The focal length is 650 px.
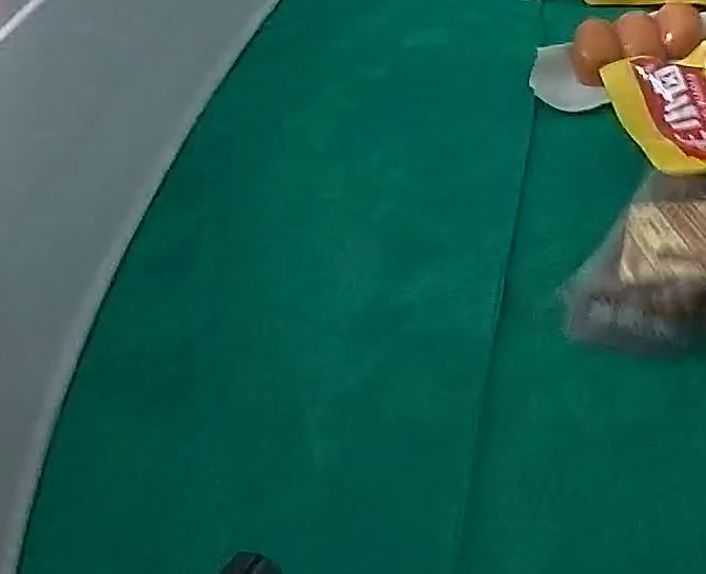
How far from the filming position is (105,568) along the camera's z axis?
0.162 m

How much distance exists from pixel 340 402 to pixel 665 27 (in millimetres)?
180

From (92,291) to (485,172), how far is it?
0.488 feet

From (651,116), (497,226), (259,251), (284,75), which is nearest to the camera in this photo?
(651,116)

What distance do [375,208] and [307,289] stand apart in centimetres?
3.6

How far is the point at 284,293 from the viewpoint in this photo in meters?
0.201

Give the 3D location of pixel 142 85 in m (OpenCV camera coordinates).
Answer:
(-0.094, -0.085, 0.260)

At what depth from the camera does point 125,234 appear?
0.822ft

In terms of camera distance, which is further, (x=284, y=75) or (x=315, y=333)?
(x=284, y=75)

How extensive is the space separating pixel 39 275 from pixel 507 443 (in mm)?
164

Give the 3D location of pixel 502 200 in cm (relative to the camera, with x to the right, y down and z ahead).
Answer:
(4.5, -2.7, 19.6)

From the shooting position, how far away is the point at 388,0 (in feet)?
1.062

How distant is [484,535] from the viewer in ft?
0.432

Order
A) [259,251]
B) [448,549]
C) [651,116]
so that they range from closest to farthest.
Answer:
[448,549] → [651,116] → [259,251]

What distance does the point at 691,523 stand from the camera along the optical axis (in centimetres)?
11.6

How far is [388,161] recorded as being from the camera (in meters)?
0.227

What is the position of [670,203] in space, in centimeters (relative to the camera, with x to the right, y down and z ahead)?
(8.2, -2.4, 15.5)

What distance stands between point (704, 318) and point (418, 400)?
0.073 metres

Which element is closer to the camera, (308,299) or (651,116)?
(651,116)

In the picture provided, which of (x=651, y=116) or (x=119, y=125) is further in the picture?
(x=119, y=125)

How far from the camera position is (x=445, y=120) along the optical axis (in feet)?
0.765

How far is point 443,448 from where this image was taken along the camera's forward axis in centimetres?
14.9

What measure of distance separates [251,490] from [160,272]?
0.332ft
